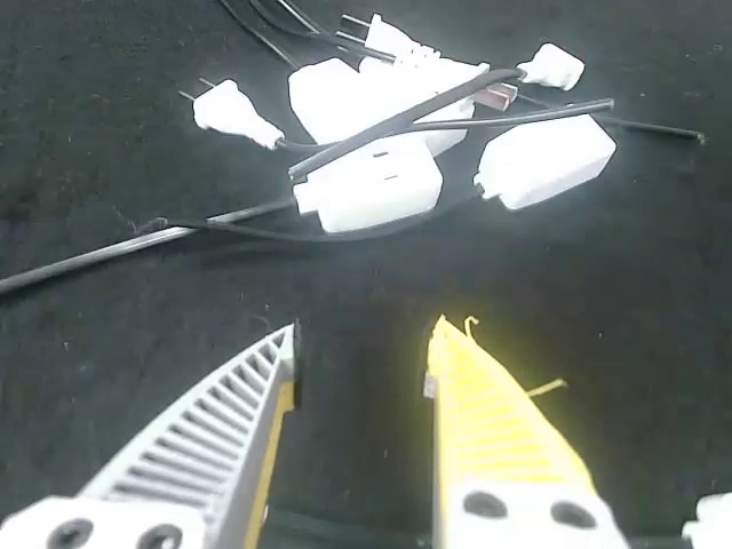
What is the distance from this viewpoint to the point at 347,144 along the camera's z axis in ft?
0.625

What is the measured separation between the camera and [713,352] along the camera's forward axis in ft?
0.635

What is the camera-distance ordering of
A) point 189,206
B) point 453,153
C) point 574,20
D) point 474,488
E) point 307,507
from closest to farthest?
point 474,488, point 307,507, point 189,206, point 453,153, point 574,20

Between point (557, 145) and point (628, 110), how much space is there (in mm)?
71

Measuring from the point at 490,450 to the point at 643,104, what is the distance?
0.776ft

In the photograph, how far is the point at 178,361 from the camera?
17.8 centimetres

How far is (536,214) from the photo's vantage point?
8.66 inches

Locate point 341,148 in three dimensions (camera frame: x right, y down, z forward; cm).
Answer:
(-0.4, -4.3, 19.1)

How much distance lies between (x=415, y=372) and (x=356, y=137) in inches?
3.42

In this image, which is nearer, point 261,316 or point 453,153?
point 261,316

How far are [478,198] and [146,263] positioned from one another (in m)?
0.136

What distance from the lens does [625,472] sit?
6.69 inches

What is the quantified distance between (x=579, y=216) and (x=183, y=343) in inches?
6.56

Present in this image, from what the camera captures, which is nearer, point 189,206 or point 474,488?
point 474,488

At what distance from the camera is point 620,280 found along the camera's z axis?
0.206 meters

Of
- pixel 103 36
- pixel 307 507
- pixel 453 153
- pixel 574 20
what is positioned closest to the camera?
pixel 307 507

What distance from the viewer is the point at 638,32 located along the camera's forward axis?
288mm

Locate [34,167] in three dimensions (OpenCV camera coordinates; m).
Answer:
(-0.130, -0.041, 0.215)

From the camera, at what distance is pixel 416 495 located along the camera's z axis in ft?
0.532

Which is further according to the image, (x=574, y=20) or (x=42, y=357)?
(x=574, y=20)

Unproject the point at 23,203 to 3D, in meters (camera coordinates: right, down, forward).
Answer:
(-0.129, -0.025, 0.205)

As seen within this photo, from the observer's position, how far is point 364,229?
0.681 ft

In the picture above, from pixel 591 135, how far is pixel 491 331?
0.312 ft
